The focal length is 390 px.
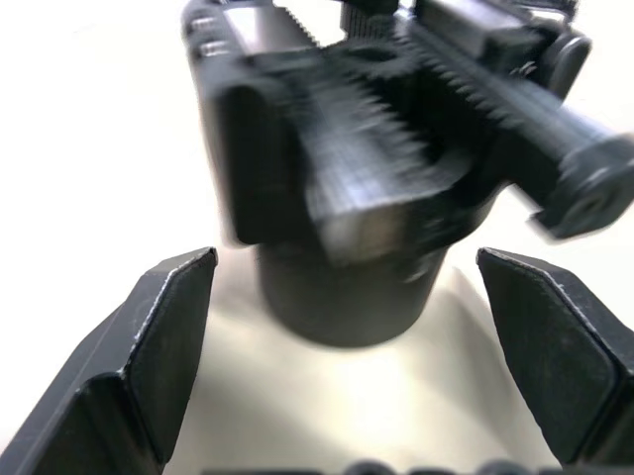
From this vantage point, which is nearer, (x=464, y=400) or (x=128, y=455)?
(x=128, y=455)

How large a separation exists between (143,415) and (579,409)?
7.1cm

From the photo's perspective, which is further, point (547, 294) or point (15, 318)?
point (15, 318)

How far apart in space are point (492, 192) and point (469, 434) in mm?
53

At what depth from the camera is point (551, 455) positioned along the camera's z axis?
0.079 m

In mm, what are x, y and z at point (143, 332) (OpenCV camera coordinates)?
(-27, 16, 62)

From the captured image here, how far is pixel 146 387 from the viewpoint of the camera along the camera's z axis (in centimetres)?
6.1

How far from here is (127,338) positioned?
0.200ft

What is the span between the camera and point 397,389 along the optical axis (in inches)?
3.51

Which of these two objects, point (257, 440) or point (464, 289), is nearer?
point (257, 440)

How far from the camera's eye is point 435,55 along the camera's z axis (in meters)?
0.066

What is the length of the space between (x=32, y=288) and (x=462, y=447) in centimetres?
11.3

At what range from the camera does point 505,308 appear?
8.5 cm

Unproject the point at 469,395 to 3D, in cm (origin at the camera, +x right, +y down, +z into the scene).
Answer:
(3.6, 3.7, 8.8)

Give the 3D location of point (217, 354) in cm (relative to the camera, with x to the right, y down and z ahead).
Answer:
(-2.3, 2.9, 9.3)

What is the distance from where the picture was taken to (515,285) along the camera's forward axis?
8.1 cm

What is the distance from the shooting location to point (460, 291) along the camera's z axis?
0.355ft

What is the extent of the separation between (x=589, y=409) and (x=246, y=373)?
0.220ft

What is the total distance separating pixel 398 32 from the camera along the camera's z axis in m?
0.071

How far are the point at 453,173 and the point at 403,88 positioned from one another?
0.016 meters
